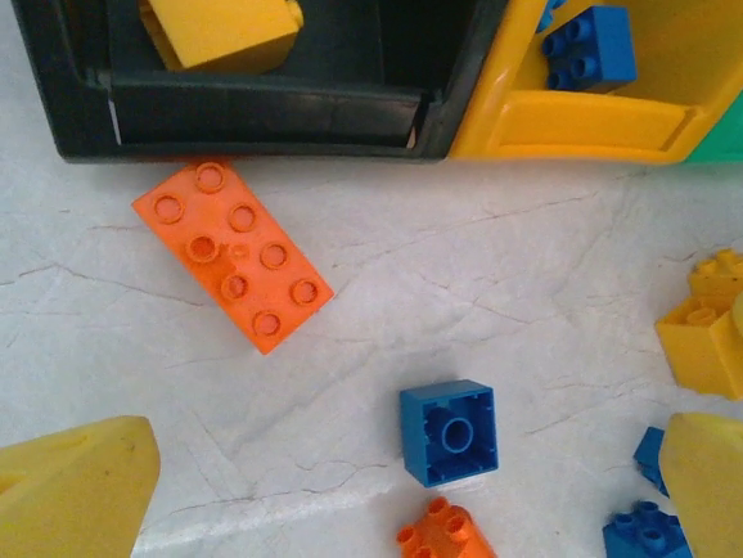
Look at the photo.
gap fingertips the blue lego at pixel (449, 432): 10.8 cm.
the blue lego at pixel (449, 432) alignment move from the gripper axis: Right 1.7 cm, then down 7.5 cm.
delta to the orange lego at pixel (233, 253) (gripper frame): Left 5.5 cm, then up 0.0 cm, then forward 7.7 cm.
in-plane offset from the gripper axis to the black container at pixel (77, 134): Left 8.7 cm, then up 4.2 cm.
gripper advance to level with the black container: 6.4 cm.
